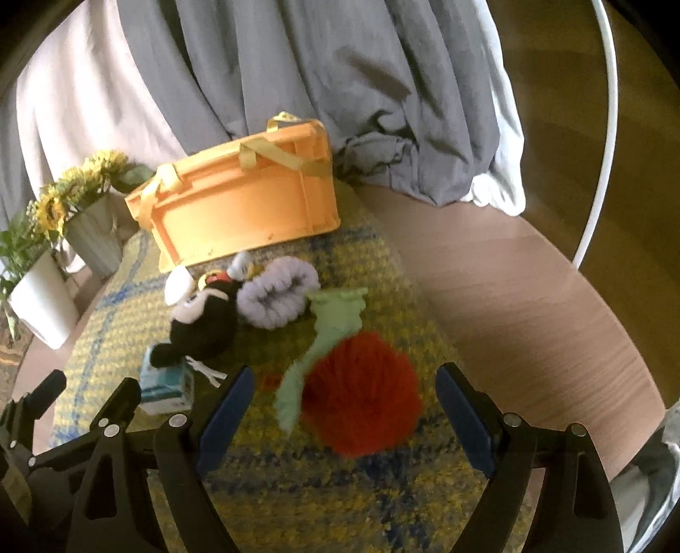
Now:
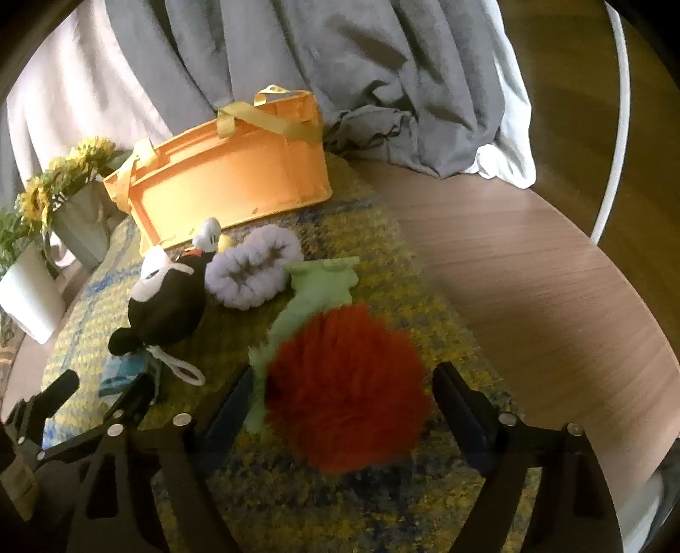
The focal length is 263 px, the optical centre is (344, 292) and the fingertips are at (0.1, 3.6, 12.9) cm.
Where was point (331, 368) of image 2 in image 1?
[355, 378]
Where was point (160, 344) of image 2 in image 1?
[202, 359]
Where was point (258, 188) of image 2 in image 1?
[273, 216]
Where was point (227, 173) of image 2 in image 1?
[245, 201]
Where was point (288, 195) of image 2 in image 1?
[301, 224]
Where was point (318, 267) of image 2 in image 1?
[335, 297]
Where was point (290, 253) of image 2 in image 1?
[310, 282]
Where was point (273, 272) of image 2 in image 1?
[295, 298]
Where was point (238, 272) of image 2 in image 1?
[264, 297]
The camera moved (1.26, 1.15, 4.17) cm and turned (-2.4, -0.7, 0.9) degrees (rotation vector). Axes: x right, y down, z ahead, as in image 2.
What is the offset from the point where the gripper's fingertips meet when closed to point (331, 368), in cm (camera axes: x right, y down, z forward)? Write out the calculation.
Match in image 1: (355, 378)
Lens distortion: small
Without the rotation = (355, 378) rotated by (2.4, 0.7, -0.9) degrees = (359, 366)
Parallax in x = 359 - 331 = 28 px
Pixels from centre = 359 - 344 = 15 px
Depth = (focal length * move right - pixels from centre * move ahead) / parallax = (263 * 1.26 - 15 * 4.17) / 28 = (331.38 - 62.55) / 28 = 268.83 / 28 = 9.6 cm
Right of the camera = (x - centre x) * depth / focal length = (331 - 344) * 9.6 / 263 = -0.5 cm
Down from the camera = (y - centre y) * depth / focal length = (368 - 292) * 9.6 / 263 = 2.8 cm
From the fingertips = (right, down, depth) - fingertips = (-0.5, 2.8, 9.6) - (0.1, 3.6, 12.9) = (-0.6, -0.8, -3.3) cm
If I closed now, would that point be between the fingertips? maybe
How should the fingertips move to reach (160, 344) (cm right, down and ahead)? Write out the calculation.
Match in image 1: (202, 359)
Lens distortion: too large to triangulate
Depth by eye: about 13.7 cm
Right of the camera: about -11.8 cm
Down from the camera: about 3.4 cm
From the fingertips = (right, down, depth) - fingertips = (-11.8, 3.4, 13.7) - (0.1, 3.6, 12.9) = (-11.9, -0.2, 0.8) cm
If I closed now, would that point be between the fingertips? no
